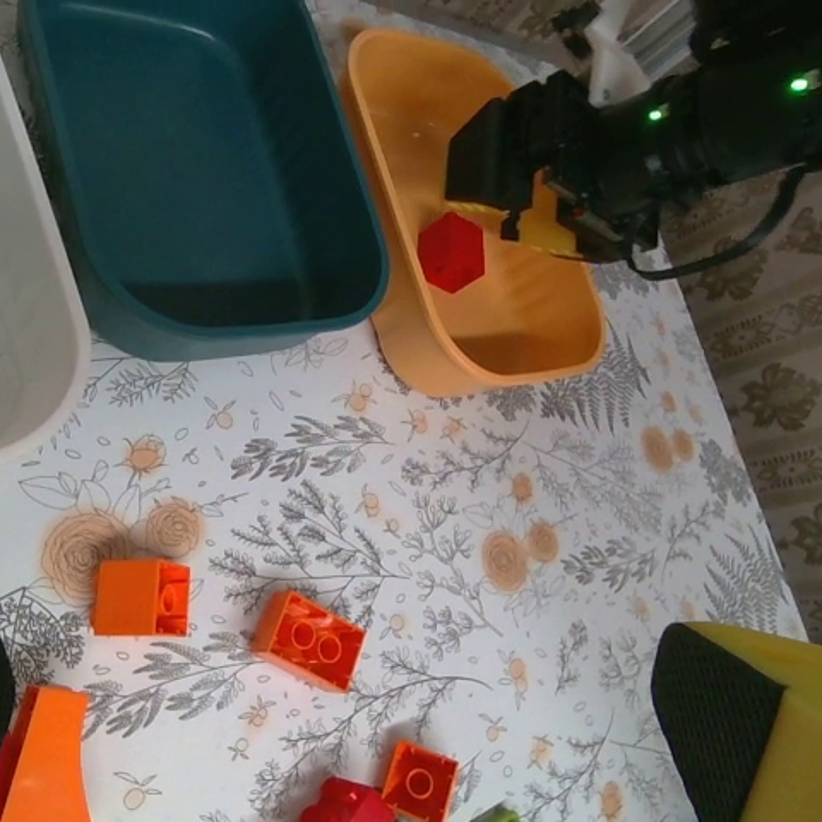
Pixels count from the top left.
1. If the orange sloped plastic brick located at 307,641 should be pushed toward the red lego located at 452,244, do the fingers go on its right or left side in the camera image?
[1] left
[2] right
1
2. Which is nearer to bumping into the bottom border of the picture: the orange sloped plastic brick located at 307,641 or the red lego located at 452,244?
[1] the orange sloped plastic brick
[2] the red lego
1
3. From the camera, which is not to the right of the other, the red lego located at 452,244 or the orange sloped plastic brick located at 307,641?
[1] the orange sloped plastic brick
[2] the red lego
1
